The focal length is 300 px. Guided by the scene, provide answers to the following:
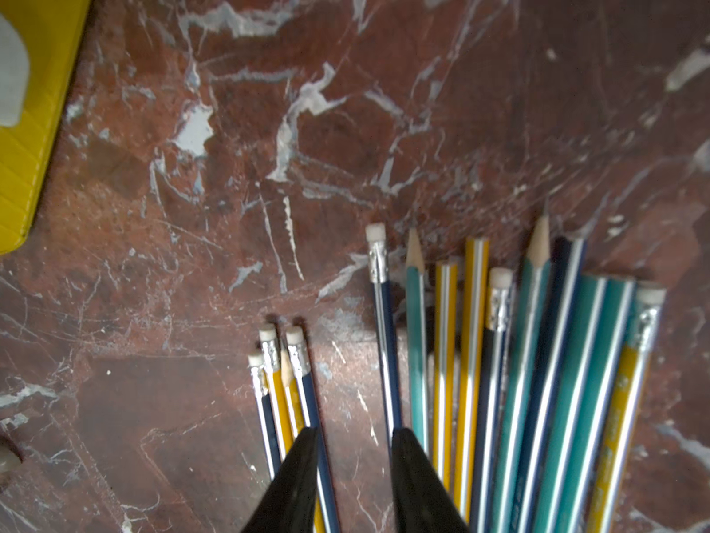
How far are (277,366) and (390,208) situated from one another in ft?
0.268

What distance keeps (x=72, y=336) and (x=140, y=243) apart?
85mm

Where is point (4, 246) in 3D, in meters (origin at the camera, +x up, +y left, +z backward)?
(0.009, 0.175, -0.148)

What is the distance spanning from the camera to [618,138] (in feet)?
0.287

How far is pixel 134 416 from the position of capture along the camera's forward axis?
0.177 m

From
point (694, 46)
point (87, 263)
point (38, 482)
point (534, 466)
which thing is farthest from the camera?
point (38, 482)

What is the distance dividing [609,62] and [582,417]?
0.345ft

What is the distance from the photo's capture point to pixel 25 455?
0.222 meters

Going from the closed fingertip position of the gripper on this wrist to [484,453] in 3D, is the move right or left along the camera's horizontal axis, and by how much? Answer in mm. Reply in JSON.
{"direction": "right", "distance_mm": 51}

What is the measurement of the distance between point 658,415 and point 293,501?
0.126 metres

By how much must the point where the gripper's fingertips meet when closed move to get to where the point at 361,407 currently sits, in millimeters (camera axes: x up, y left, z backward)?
(-8, -2, -40)

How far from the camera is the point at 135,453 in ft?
0.612

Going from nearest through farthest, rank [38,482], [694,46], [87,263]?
[694,46] < [87,263] < [38,482]

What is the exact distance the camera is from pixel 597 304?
94 millimetres

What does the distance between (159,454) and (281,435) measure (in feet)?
0.320

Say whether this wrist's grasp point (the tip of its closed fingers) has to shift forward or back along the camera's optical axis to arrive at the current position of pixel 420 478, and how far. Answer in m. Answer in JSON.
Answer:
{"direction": "back", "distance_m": 0.024}

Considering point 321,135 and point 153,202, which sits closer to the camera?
point 321,135

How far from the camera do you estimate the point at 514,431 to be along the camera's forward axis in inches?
4.44

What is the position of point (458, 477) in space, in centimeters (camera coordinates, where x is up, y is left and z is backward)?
(-8.2, -4.3, -12.5)

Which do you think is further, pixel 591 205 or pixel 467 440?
pixel 467 440

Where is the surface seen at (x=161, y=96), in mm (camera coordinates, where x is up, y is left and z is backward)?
(63, 77, -120)

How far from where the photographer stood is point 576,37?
0.084 meters

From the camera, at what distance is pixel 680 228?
0.292 ft

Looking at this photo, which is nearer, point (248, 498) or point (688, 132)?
point (688, 132)

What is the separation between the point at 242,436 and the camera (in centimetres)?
15.9

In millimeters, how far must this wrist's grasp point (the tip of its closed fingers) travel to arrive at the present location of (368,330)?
40

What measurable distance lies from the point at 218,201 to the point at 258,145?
0.029 metres
